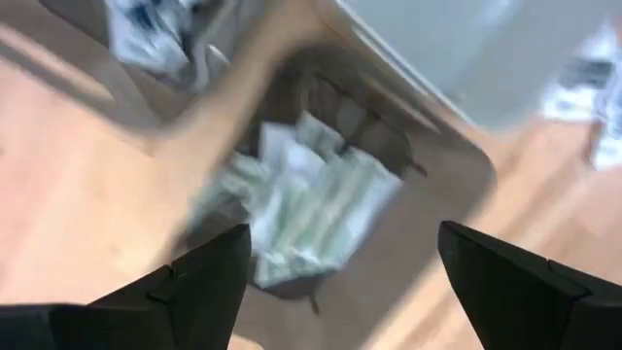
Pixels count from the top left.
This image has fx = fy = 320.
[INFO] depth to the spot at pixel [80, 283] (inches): 9.9
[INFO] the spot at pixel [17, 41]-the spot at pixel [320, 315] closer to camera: spot at pixel [17, 41]
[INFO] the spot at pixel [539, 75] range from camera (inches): 7.2
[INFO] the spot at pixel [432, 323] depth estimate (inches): 12.2
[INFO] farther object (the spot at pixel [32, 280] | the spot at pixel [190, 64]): spot at pixel [32, 280]
